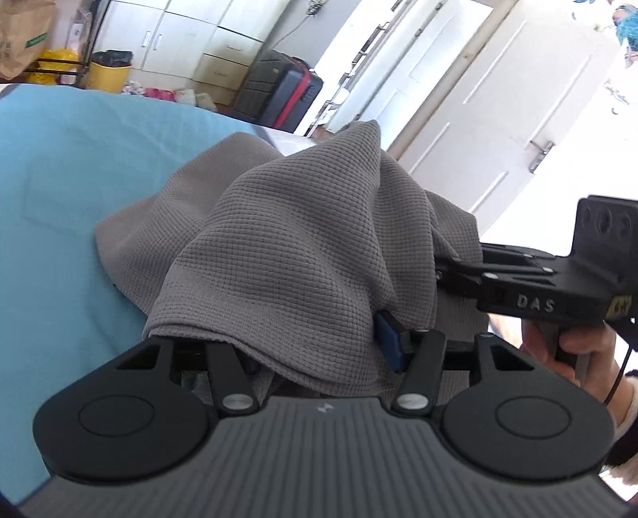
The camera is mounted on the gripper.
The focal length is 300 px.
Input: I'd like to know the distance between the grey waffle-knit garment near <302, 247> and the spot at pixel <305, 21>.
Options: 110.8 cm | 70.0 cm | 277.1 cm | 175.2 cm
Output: 175.2 cm
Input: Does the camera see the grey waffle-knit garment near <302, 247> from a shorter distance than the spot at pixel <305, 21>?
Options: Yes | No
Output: Yes
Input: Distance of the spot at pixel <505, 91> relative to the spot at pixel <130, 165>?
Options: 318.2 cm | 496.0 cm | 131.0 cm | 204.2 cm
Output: 204.2 cm
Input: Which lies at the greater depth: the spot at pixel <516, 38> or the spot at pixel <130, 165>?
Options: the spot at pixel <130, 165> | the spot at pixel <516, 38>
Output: the spot at pixel <516, 38>
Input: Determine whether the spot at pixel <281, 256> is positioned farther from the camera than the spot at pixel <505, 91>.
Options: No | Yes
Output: No
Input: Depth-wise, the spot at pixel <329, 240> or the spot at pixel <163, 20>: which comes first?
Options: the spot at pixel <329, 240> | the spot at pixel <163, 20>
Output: the spot at pixel <329, 240>
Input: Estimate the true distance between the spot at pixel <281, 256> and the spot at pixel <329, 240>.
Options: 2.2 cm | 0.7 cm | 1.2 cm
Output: 2.2 cm
